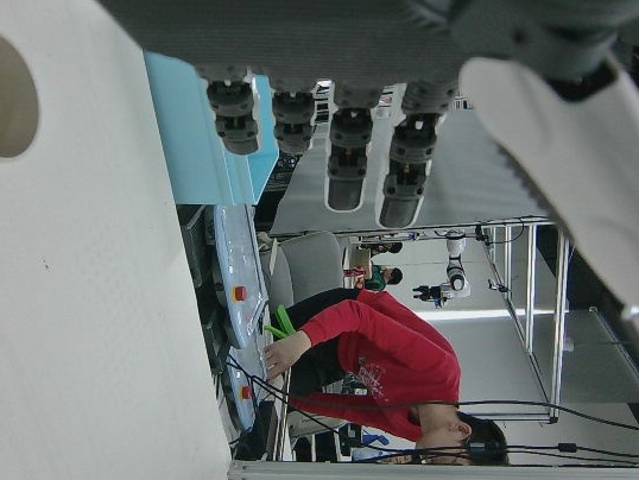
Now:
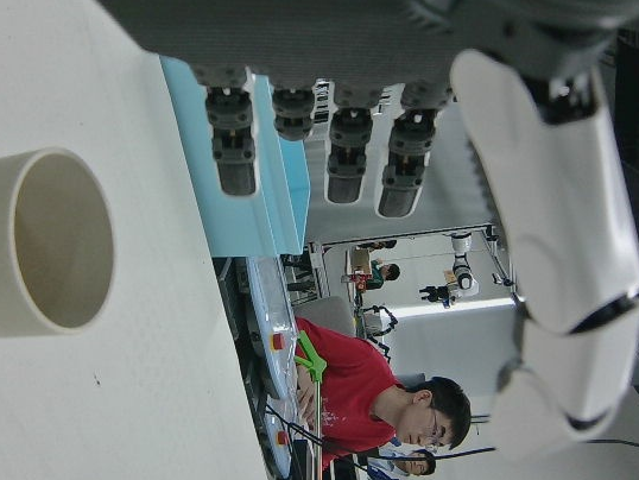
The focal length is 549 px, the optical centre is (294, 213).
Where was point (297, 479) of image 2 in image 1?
[259, 434]
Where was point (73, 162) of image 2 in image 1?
[5, 43]
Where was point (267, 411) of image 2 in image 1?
[231, 363]
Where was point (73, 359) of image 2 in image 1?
[24, 240]
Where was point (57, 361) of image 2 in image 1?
[9, 237]
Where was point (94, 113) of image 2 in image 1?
[62, 49]
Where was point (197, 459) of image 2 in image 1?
[142, 366]
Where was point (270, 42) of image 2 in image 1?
on the gripper
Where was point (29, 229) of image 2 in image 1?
out of view
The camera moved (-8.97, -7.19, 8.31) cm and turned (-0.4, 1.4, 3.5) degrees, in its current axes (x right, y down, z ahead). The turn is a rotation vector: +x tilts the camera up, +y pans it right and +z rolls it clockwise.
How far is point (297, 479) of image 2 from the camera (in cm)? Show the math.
Same point in image 1: (259, 434)
Lens distortion: small
Without the rotation = (259, 434) rotated by (0.4, -1.4, -3.5) degrees = (259, 432)
Parallax in y = 432 - 479 = -47 px
Pixels from centre = 432 - 213 = 219 px
Depth = (focal length * move down - pixels from centre * move ahead) / parallax = (549 * (-7.19) - 219 * 8.31) / (-47) = (-3947.31 - 1819.89) / (-47) = -5767.2 / (-47) = 122.7 cm
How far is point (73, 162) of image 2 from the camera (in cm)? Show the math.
Same point in image 1: (5, 43)
Lens distortion: small
Without the rotation = (5, 43) rotated by (0.4, -1.4, -3.5) degrees = (-23, 55)
Parallax in y = 55 - 162 = -107 px
Pixels from centre = 55 - 213 = -158 px
Depth = (focal length * move down - pixels from centre * move ahead) / parallax = (549 * (-7.19) - (-158) * 8.31) / (-107) = (-3947.31 - (-1312.98)) / (-107) = -2634.33 / (-107) = 24.6 cm
